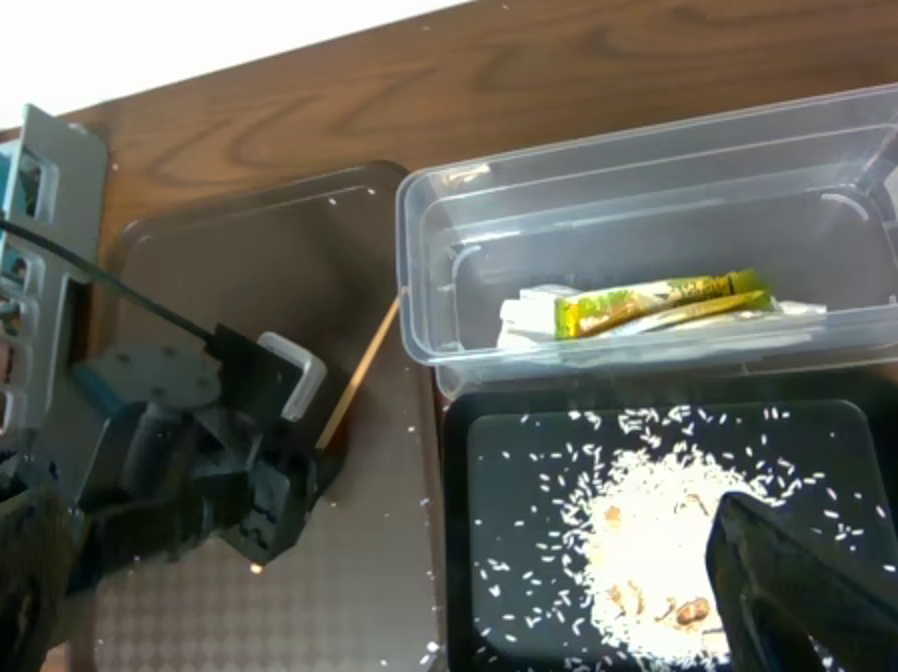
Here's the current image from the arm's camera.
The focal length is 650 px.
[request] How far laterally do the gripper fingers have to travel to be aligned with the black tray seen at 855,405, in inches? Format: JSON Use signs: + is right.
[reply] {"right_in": 11.4}
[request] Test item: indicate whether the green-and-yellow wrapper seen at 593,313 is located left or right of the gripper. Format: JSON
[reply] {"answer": "right"}
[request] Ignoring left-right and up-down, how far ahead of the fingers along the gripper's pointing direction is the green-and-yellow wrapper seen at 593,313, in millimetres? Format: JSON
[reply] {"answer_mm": 317}
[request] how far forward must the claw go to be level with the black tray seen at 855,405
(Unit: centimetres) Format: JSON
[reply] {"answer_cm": 26.4}
